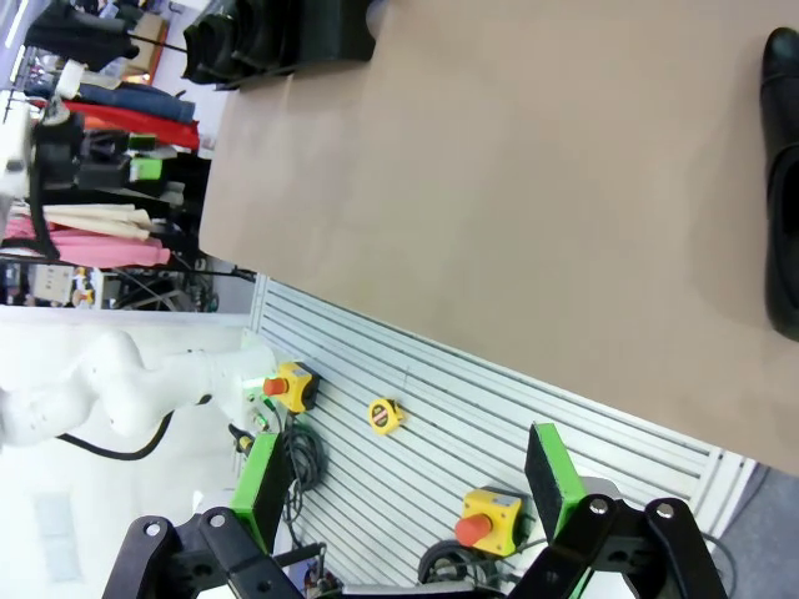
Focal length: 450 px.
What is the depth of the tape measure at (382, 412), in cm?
78.4
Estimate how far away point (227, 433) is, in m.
2.146
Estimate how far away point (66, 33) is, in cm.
117.2
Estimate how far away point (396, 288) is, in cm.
58.0
